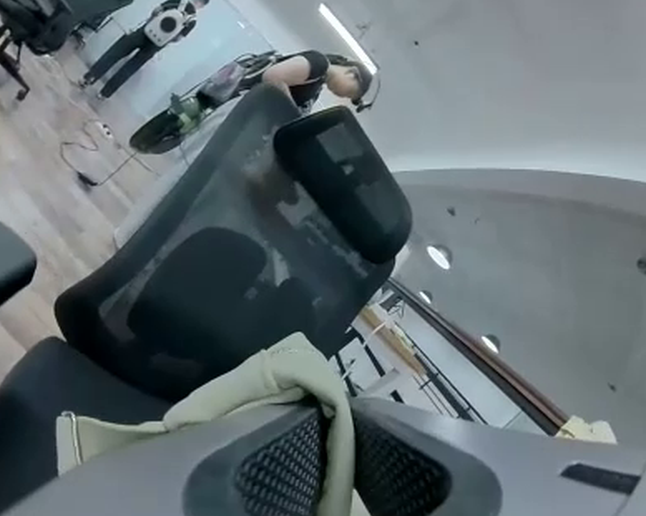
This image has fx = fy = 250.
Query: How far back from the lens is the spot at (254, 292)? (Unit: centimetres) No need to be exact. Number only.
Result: 43
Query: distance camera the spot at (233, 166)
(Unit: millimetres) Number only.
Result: 390
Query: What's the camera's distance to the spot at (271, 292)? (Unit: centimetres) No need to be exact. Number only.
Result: 44
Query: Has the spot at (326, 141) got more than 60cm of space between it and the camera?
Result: No.
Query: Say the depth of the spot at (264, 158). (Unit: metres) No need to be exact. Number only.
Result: 0.42
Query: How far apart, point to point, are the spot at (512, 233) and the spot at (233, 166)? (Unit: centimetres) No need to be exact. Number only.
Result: 417
